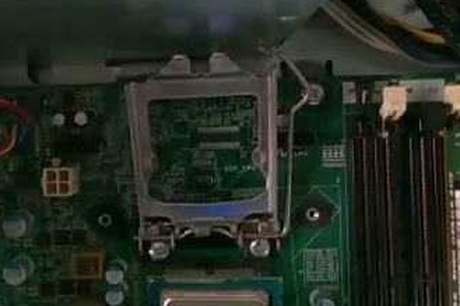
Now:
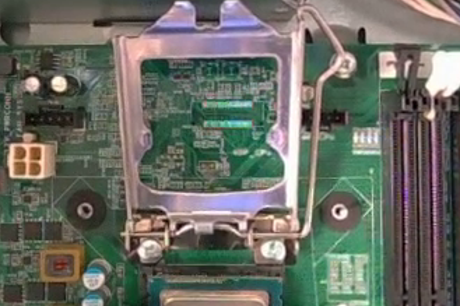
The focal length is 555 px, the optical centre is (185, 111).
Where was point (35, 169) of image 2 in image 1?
[64, 188]
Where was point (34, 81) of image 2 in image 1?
[60, 117]
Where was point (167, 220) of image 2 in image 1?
[172, 225]
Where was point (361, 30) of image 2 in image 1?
[328, 62]
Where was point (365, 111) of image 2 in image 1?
[333, 130]
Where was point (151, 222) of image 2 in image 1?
[159, 228]
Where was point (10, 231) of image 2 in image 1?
[44, 238]
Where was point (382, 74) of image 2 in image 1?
[345, 101]
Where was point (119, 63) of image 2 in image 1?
[130, 105]
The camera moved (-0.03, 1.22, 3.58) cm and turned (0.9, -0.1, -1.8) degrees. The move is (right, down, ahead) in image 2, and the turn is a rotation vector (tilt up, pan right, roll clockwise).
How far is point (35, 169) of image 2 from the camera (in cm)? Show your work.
Same point in image 1: (64, 188)
Lens distortion: small
Corrected for the turn = (64, 188) rotated by (-0.9, 0.1, 1.8) degrees = (62, 193)
Disparity in x = 62 − 35 = 27 px
Pixels from centre = 62 − 185 = -123 px
Depth = (focal length × move right − pixels from centre × move ahead) ÷ disparity = (555 × (-0.03) − (-123) × 3.58) ÷ 27 = (-16.65 − (-440.34)) ÷ 27 = 423.69 ÷ 27 = 15.7 cm
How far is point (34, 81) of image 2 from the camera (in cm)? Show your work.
Same point in image 1: (60, 117)
Lens distortion: small
Corrected for the turn = (60, 117) rotated by (-0.9, 0.1, 1.8) degrees = (61, 122)
Disparity in y = 122 − 81 = 41 px
Pixels from centre = 122 − 111 = 11 px
Depth = (focal length × move down − pixels from centre × move ahead) ÷ disparity = (555 × 1.22 − 11 × 3.58) ÷ 41 = (677.1 − 39.38) ÷ 41 = 637.72 ÷ 41 = 15.6 cm
